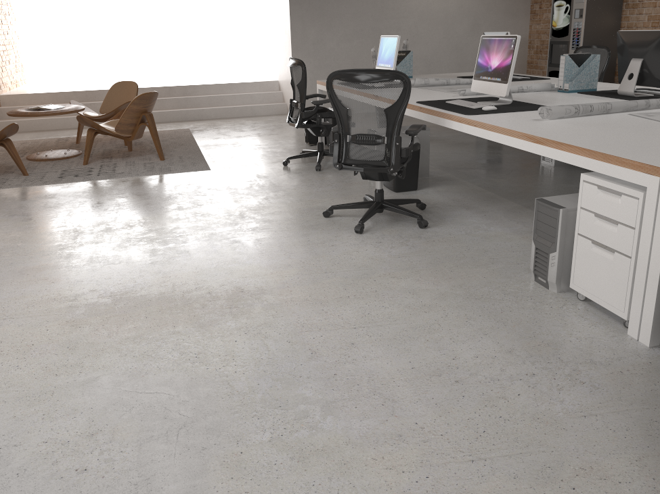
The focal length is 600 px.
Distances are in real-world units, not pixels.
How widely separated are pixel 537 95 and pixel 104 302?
366 centimetres

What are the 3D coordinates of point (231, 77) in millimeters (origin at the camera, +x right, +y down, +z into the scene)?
(-1916, -3294, 11502)

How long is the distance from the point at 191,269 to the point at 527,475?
227 cm

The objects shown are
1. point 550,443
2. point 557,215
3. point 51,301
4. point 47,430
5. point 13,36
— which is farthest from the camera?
point 13,36

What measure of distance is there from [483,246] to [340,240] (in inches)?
36.1

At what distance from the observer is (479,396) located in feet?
7.45

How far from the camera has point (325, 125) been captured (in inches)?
238

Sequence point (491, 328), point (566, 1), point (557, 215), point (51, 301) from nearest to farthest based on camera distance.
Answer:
point (491, 328)
point (557, 215)
point (51, 301)
point (566, 1)

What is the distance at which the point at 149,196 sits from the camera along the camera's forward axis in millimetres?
5185

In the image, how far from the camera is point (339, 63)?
31.2 ft

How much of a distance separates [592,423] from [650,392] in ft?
1.09

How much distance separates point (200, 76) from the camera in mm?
12129

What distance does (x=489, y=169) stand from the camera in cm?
576

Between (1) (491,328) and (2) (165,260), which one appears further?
(2) (165,260)

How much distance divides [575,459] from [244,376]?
4.12ft

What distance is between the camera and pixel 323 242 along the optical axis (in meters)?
3.93

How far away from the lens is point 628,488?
1.81 meters

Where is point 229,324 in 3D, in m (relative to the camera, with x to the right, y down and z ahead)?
(-0.48, 0.37, 2.89)

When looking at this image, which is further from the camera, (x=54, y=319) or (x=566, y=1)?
(x=566, y=1)

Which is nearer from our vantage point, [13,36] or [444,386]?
[444,386]

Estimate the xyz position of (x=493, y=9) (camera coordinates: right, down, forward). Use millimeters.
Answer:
(2758, -4027, 9954)

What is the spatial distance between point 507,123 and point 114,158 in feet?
15.8

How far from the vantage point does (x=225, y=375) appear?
2465 mm
